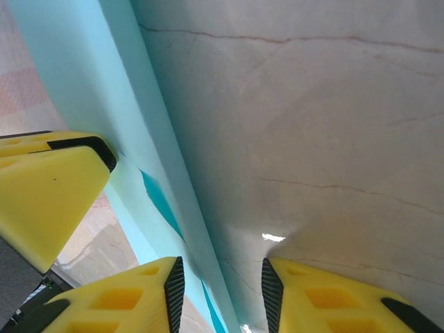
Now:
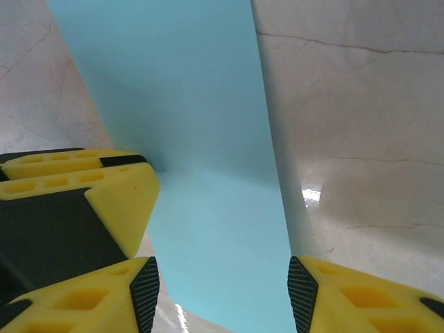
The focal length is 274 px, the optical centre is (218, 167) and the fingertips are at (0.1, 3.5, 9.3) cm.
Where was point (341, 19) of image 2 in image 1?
[223, 0]
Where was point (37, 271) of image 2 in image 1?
out of view
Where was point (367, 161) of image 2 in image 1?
[293, 184]
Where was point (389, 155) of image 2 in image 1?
[316, 178]
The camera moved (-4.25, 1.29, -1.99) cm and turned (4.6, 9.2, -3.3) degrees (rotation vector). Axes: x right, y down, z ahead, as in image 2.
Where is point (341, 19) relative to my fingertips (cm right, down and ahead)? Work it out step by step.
Same point in image 1: (223, 0)
Lens distortion: small
With the camera's turn undone = (223, 0) rotated by (-4.6, -9.2, 3.3) degrees = (188, 27)
Parallax in x = 188 - 341 = -153 px
Pixels from centre = 188 - 218 = -30 px
Depth = (focal length × move right - pixels from centre × move ahead) / parallax = (274 × (-4.25) - (-30) × (-1.99)) / (-153) = (-1164.5 - 59.7) / (-153) = -1224.2 / (-153) = 8.0 cm
Right of the camera = (x - centre x) × depth / focal length = (341 - 218) × 8.0 / 274 = 3.6 cm
Down from the camera = (y - centre y) × depth / focal length = (19 - 167) × 8.0 / 274 = -4.3 cm
From the fingertips = (right, down, depth) - fingertips = (3.6, -4.3, 8.0) - (0.1, 3.5, 9.3) = (3.5, -7.8, -1.3) cm
Would the fingertips close on that exact spot? no
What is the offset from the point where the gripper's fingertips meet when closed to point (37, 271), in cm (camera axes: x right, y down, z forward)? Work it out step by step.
Same point in image 1: out of view, so can't triangulate
Depth by eye ≈ 9.2 cm
Right of the camera = (x - centre x) × depth / focal length = (37 - 218) × 9.2 / 274 = -6.1 cm
Down from the camera = (y - centre y) × depth / focal length = (271 - 167) × 9.2 / 274 = 3.5 cm
From the fingertips = (right, down, depth) - fingertips = (-6.1, 3.5, 9.2) - (0.1, 3.5, 9.3) = (-6.2, 0.0, -0.1) cm
Would the fingertips close on that exact spot? no
